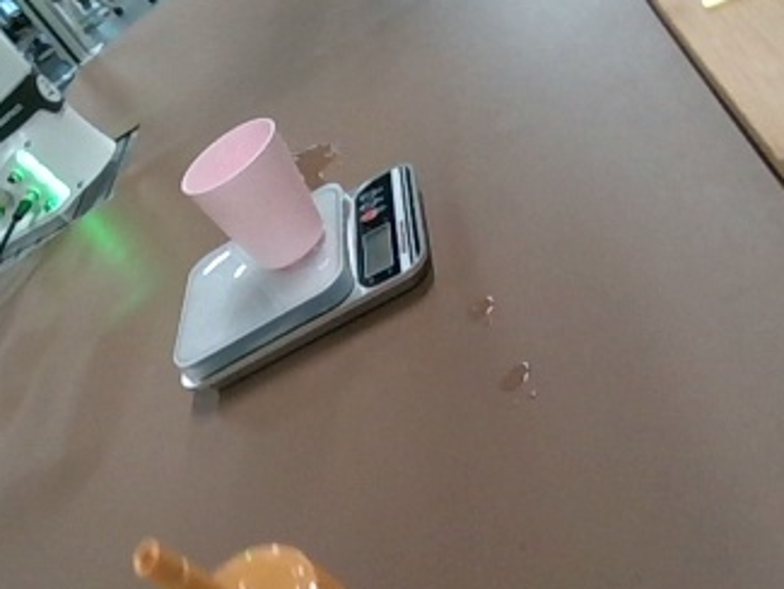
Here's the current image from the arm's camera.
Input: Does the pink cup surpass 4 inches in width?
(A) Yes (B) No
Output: (B)
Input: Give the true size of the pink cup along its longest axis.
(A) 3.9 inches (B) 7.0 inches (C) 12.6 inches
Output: (A)
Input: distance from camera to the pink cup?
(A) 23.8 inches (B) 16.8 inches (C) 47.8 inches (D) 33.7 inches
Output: (A)
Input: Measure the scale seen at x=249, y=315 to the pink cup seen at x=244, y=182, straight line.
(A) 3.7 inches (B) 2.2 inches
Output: (A)
